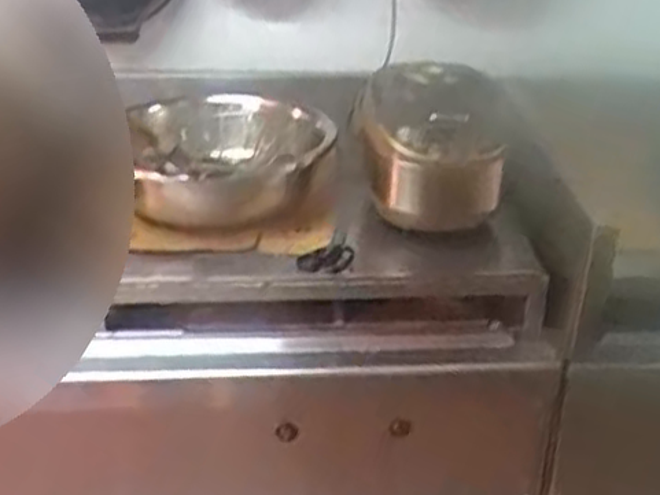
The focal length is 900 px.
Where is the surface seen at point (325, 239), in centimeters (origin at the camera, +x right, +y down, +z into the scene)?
(-0.7, -1.4, 156.8)

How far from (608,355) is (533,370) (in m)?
0.193

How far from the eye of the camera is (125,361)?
4.927ft

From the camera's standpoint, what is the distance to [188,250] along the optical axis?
1.597 meters

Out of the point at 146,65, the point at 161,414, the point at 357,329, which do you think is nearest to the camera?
the point at 357,329

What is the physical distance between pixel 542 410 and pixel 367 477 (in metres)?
0.339

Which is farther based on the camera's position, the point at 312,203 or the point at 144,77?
the point at 144,77

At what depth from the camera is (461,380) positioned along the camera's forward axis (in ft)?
4.868

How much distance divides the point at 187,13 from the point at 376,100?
58.5 cm

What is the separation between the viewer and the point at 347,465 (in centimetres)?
159.0

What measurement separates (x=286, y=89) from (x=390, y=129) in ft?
1.168

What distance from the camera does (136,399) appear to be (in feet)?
5.449

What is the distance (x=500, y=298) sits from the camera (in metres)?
1.517

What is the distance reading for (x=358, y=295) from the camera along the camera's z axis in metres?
1.502

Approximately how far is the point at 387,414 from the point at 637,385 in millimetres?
462

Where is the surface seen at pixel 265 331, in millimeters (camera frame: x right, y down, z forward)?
(-106, 138, 1499)

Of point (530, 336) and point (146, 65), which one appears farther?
point (146, 65)

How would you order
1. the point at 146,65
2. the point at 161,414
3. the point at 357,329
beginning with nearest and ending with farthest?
the point at 357,329 → the point at 161,414 → the point at 146,65

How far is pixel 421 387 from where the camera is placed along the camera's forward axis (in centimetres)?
148.5

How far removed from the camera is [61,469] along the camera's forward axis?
170.2 cm

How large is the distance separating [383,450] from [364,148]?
1.831 ft

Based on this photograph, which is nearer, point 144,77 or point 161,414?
point 161,414

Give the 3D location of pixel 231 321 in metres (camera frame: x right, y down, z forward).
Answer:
(-0.163, 0.123, 1.509)
